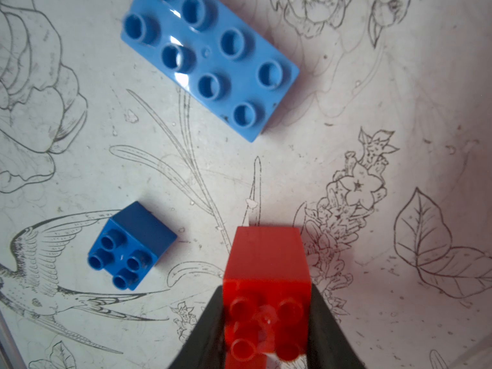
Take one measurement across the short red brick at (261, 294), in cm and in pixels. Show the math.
Physical span ≈ 3.2 cm
Edges: (223, 294), (310, 294)
Span in the image = 310 − 223 = 87 px
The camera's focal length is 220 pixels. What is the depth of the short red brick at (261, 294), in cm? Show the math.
Distance from the camera = focal length × physical span ÷ span in the image = 220 × 3.2 ÷ 87 = 8.1 cm
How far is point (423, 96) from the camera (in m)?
0.090
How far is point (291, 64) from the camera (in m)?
0.077
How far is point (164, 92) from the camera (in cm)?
10.6
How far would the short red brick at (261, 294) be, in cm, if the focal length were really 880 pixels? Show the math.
Distance from the camera = focal length × physical span ÷ span in the image = 880 × 3.2 ÷ 87 = 32.4 cm
